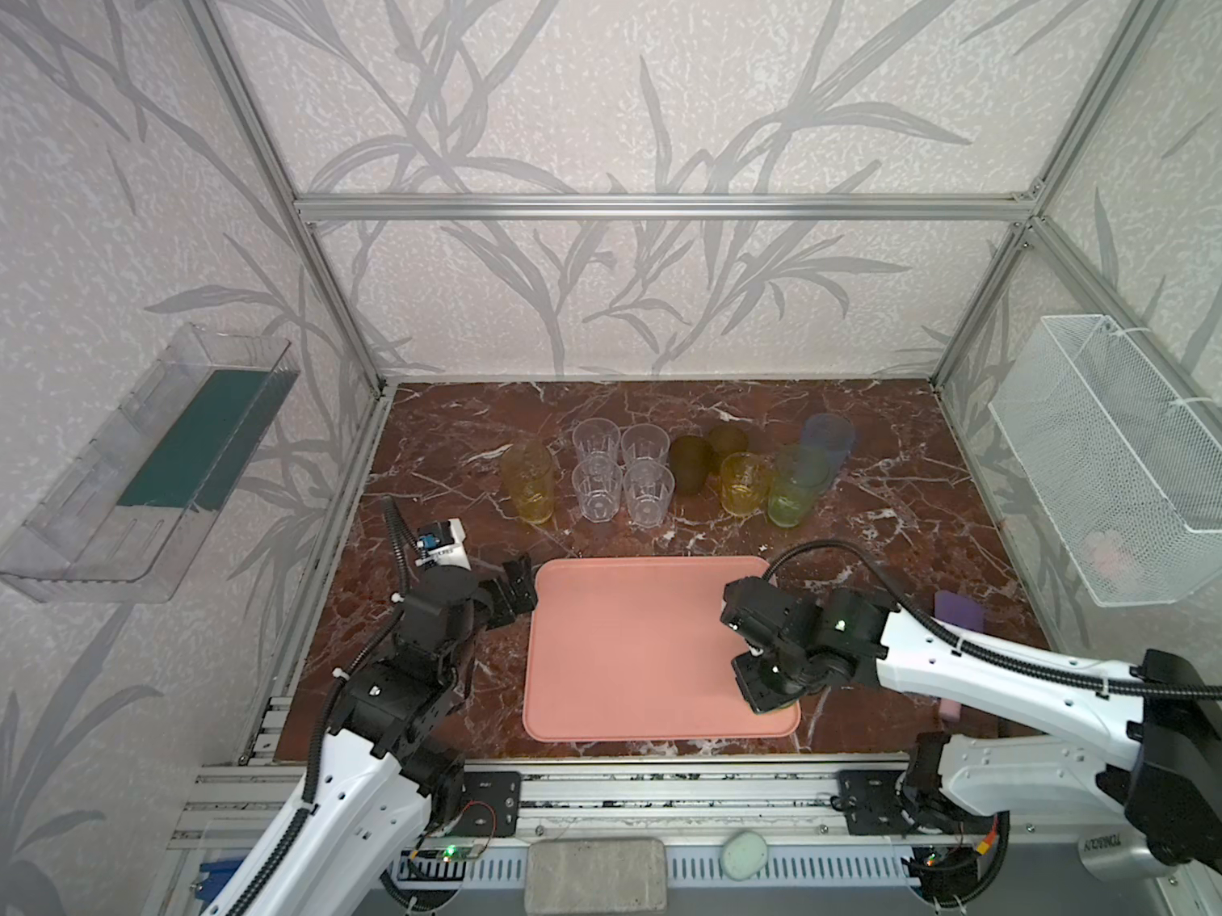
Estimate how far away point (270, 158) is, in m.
0.884
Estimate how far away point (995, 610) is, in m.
0.926
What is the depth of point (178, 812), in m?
0.748
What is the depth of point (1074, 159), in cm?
89.5
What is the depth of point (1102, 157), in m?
0.862
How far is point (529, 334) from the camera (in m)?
1.198
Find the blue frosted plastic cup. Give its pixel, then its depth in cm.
(823, 438), 100.4 cm
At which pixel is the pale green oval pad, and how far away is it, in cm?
(745, 852), 70.0 cm
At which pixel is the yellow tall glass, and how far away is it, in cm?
(525, 464), 108.6 cm
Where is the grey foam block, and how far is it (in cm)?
(564, 875), 67.8 cm
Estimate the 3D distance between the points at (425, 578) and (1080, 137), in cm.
107.4
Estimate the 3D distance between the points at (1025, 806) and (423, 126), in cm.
111.8
